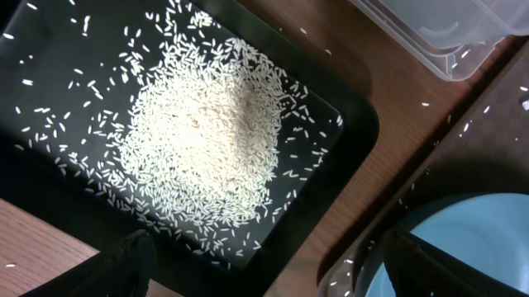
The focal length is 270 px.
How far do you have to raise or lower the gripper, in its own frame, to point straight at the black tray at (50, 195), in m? down: 0.044 m
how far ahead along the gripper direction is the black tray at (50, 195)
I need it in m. approx. 0.088 m
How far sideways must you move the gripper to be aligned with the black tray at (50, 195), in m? left: 0.157 m
